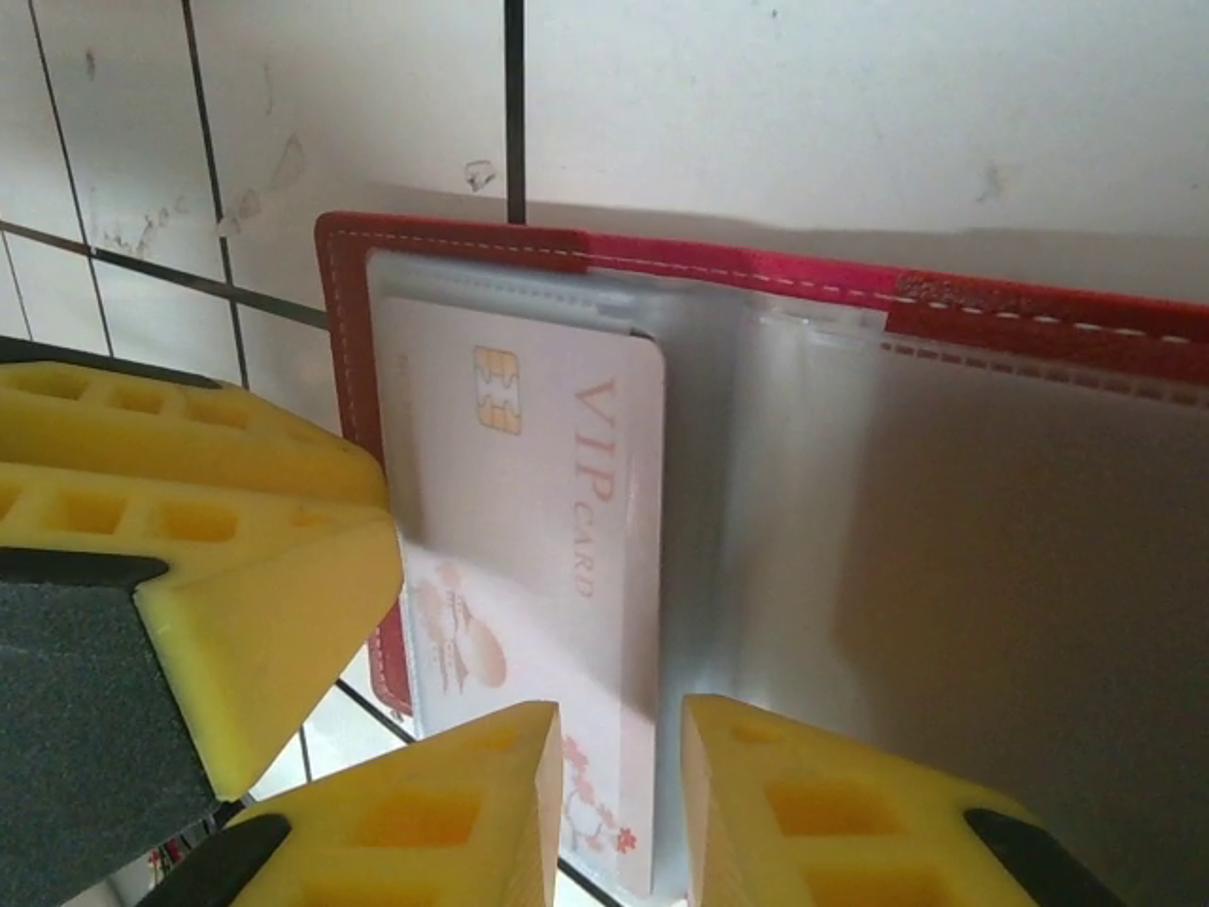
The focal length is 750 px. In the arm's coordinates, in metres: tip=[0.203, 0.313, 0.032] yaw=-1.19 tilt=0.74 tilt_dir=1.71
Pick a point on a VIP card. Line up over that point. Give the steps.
VIP card: at (539, 548)
Spot straight below the gripper: (655, 711)
Offset right in the image ≈ -0.019 m
Offset up in the image ≈ 0.017 m
Image right, in the arm's axes = (cos(yaw), sin(yaw)) = (cos(-1.19), sin(-1.19)) = (0.372, -0.928)
Image up, in the arm's axes = (-sin(yaw), cos(yaw)) = (0.928, 0.372)
Move = offset right × image right + offset up × image up = -0.019 × (0.372, -0.928) + 0.017 × (0.928, 0.372) = (0.009, 0.024) m
Target = tip + move = (0.203, 0.313) + (0.009, 0.024) = (0.212, 0.337) m
Distance to move = √(0.009² + 0.024²) = 0.026 m
Lined up already (within 0.02 m)? 0.026 ≥ 0.02, so no
